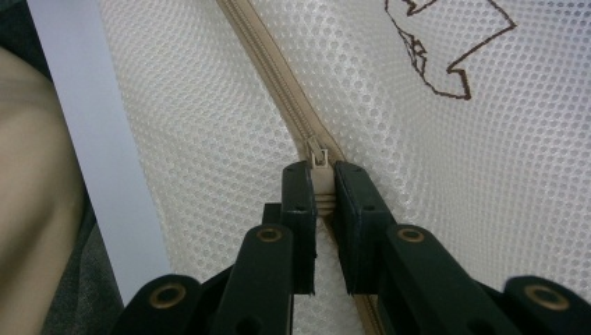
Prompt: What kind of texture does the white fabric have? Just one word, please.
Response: Mesh

Prompt: Pixel (561, 136) closer than pixel (67, 56)? Answer in JSON.
Response: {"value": true}

Prompt: How much farther from the viewer is pixel (489, 250) than pixel (319, 67) (centimeters)? Answer in JSON.
Response: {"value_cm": 3.2}

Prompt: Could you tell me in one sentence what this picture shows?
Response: A dark gripper with two fingers is holding the pull of a tan zipper on a white mesh fabric item with a brown outline design on it.

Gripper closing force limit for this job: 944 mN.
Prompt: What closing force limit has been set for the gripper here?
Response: 944 mN

Prompt: What's the range from the camera to the point at (268, 76) (centimeters)? Answer in JSON.
Response: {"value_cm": 10.1}

Prompt: Depth of pixel (220, 140) from the viewer (centimeters)? Answer in JSON.
Response: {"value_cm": 12.2}

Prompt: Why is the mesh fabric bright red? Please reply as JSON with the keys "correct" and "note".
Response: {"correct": false, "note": "The mesh fabric is white, not bright red."}

